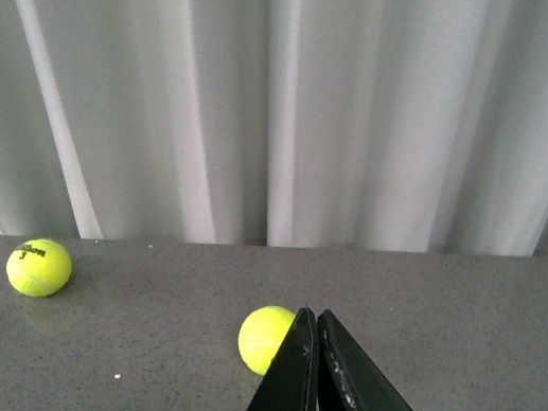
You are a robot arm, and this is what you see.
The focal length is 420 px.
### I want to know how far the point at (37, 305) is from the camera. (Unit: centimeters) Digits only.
49.8

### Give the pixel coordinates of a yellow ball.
(262, 338)

